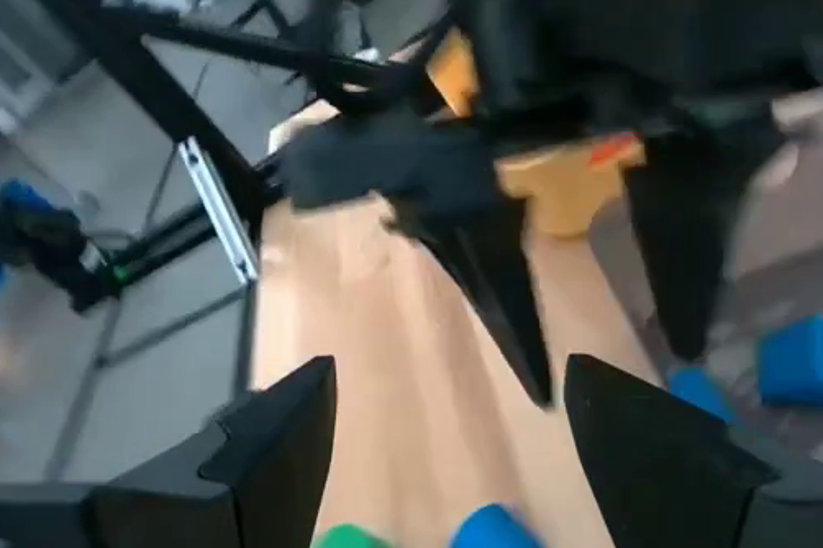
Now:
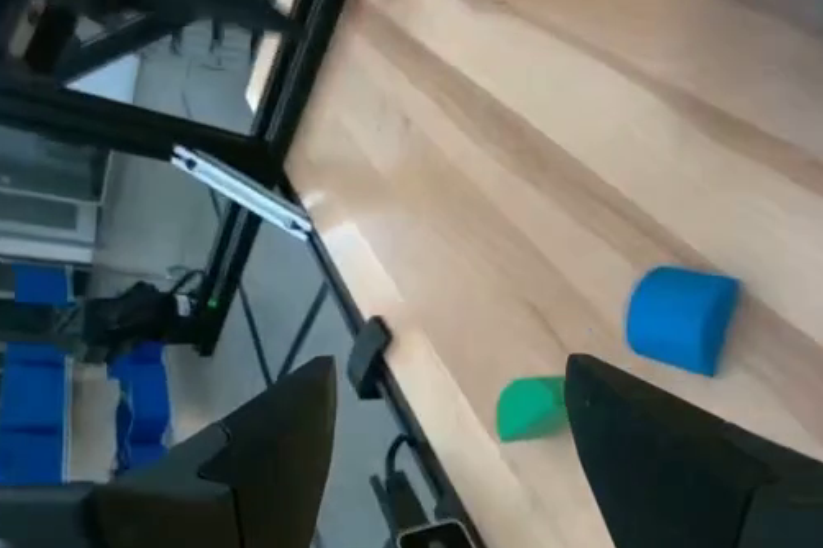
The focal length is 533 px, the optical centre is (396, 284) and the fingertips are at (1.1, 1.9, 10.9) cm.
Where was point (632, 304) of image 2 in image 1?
[468, 523]
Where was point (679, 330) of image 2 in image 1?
out of view
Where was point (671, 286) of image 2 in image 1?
[500, 527]
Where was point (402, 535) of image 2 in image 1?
out of view
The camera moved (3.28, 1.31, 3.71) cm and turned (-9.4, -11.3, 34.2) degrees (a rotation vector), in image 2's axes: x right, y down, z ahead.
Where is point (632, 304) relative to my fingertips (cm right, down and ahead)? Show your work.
Match in image 1: (468, 523)
Lens distortion: small
Without the rotation = (468, 523) rotated by (9.4, 11.3, -34.2) degrees = (669, 329)
Shift in x = 669 - 632 = 37 px
Pixels from centre = 669 - 396 = 273 px
Depth = (focal length × move right - pixels from centre × move ahead) / shift = (533 × 3.28 - 273 × 3.71) / 37 = (1748.24 - 1012.83) / 37 = 735.41 / 37 = 19.9 cm
Right of the camera = (x - centre x) × depth / focal length = (632 - 396) × 19.9 / 533 = 8.8 cm
Down from the camera = (y - centre y) × depth / focal length = (304 - 284) × 19.9 / 533 = 0.7 cm
Offset = (right, down, depth) - fingertips = (8.8, 0.7, 19.9) - (1.1, 1.9, 10.9) = (7.7, -1.2, 9.0) cm
Between the fingers? no
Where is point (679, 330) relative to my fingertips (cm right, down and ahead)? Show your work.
Match in image 1: out of view, so can't triangulate
Depth ≈ 19.0 cm
Right of the camera = (x - centre x) × depth / focal length = (679 - 396) × 19.0 / 533 = 10.1 cm
Down from the camera = (y - centre y) × depth / focal length = (330 - 284) × 19.0 / 533 = 1.6 cm
Offset = (right, down, depth) - fingertips = (10.1, 1.6, 19.0) - (1.1, 1.9, 10.9) = (9.0, -0.3, 8.1) cm
Between the fingers? no
